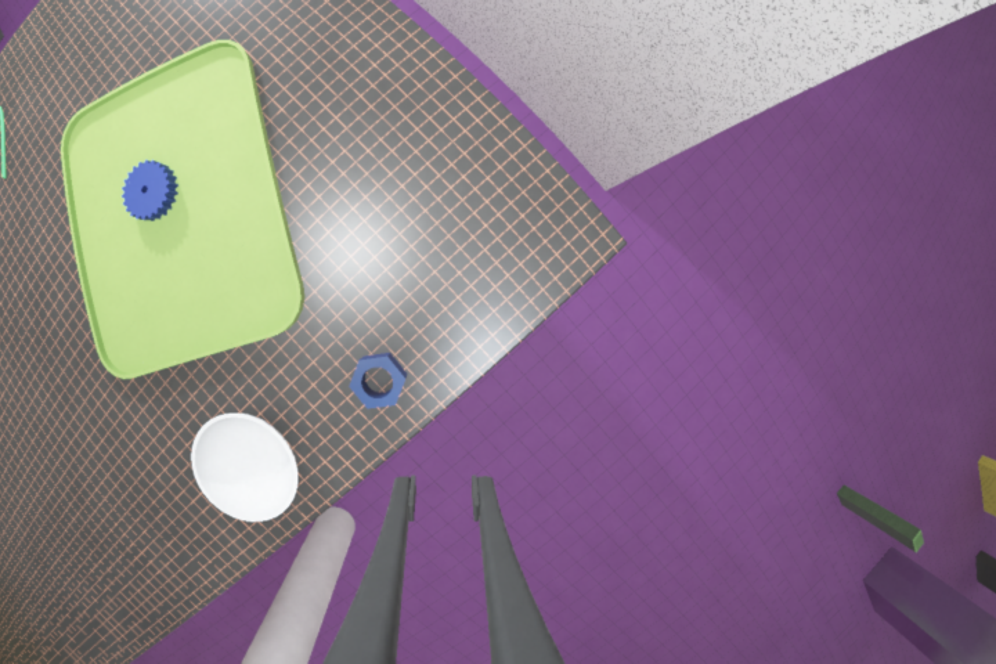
[INFO] fingertip-to-gear lateral offset: left by 250 millimeters
[INFO] hand lateral shift for point <306, 26>: left by 119 millimeters
[INFO] delta to the tray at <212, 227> (gripper frame): left by 194 millimeters, up by 82 millimeters, forward by 225 millimeters
[INFO] the bowl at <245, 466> side relative to gripper (left/right): left
[INFO] the nut from gripper fingertips: 204 millimeters
